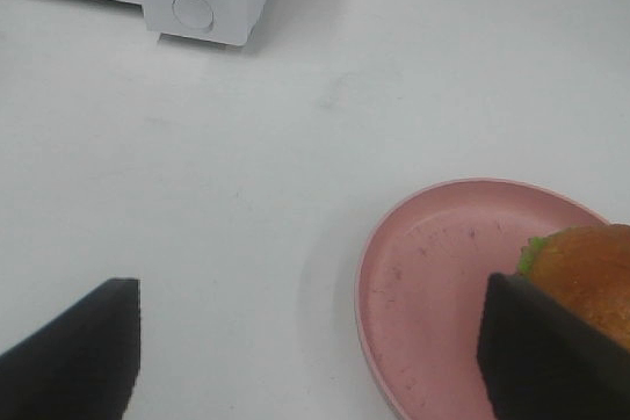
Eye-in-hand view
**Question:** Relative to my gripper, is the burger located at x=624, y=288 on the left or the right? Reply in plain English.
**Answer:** Compared with the jaws, the burger located at x=624, y=288 is off to the right.

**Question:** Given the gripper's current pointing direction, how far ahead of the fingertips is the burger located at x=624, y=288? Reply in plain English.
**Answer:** Moving straight along its axis, the tool tip reaches the level of the burger located at x=624, y=288 after 136 millimetres.

